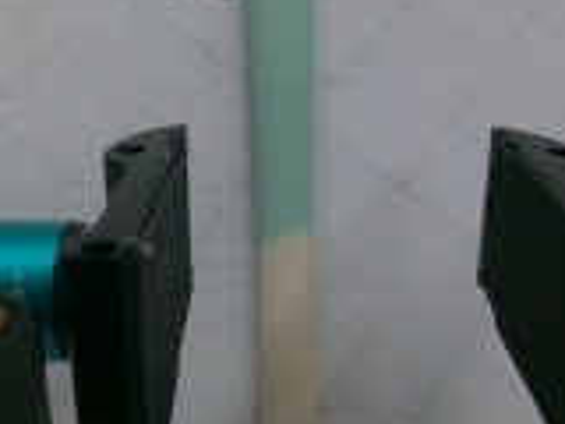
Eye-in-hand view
what is distance of the spot at pixel <372, 90> to the camera
Give it in cm. No need to be exact. Answer in a sentence.
In camera coordinates, the spot at pixel <372, 90> has a depth of 16 centimetres.

Along the viewing direction, how far away is the spot at pixel <164, 401> in cm? No need to be exact. Answer in a sentence.
The distance from the camera to the spot at pixel <164, 401> is 9 centimetres.

From the camera, how far is the spot at pixel <174, 270> in cm? No need to be exact. Answer in a sentence.
The spot at pixel <174, 270> lies at roughly 9 centimetres from the camera.

What's the depth to the spot at pixel <513, 418> in cm? No need to be exact. Answer in a sentence.
Judging by eye, the spot at pixel <513, 418> is 13 centimetres from the camera.

How far away from the viewer does the spot at pixel <308, 326> sit in cm? No need to be exact. Answer in a sentence.
The range from the camera to the spot at pixel <308, 326> is 13 centimetres.

depth of the spot at pixel <489, 231>
Give it in cm. No need to be exact. Answer in a sentence.
From where the picture was taken, the spot at pixel <489, 231> is about 11 centimetres away.

What's the camera's distance to the spot at pixel <492, 79> in cm? No need to be exact. Answer in a sentence.
The spot at pixel <492, 79> is at a depth of 16 centimetres.

